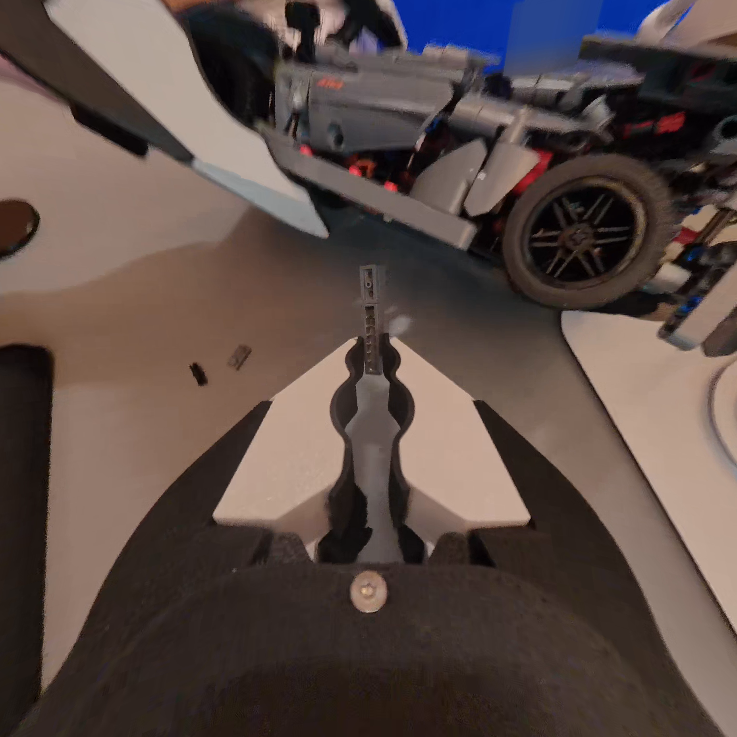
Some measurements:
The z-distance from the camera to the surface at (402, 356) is 5 inches.
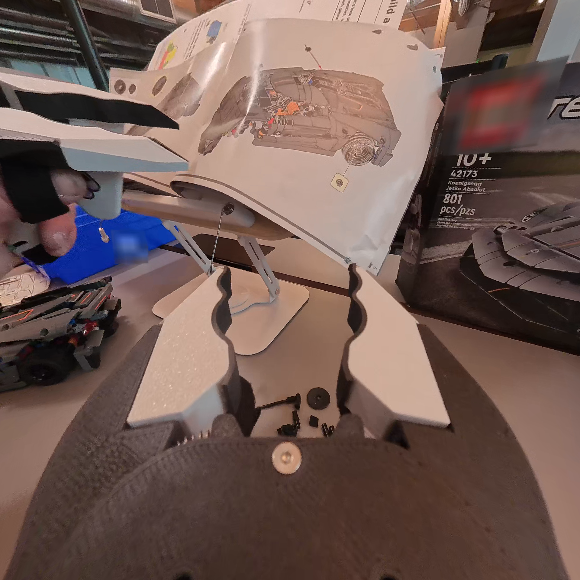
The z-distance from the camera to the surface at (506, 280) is 11 inches.
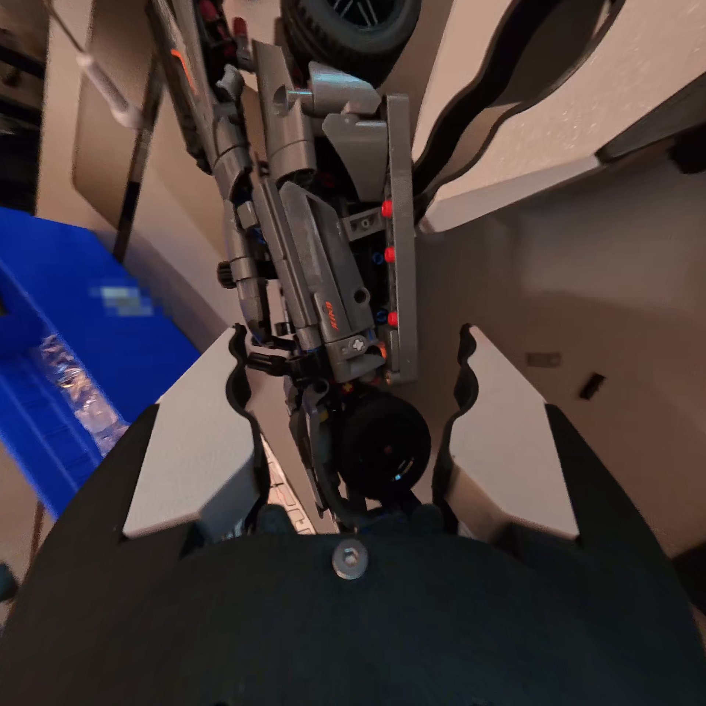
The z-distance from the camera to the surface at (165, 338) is 11 inches.
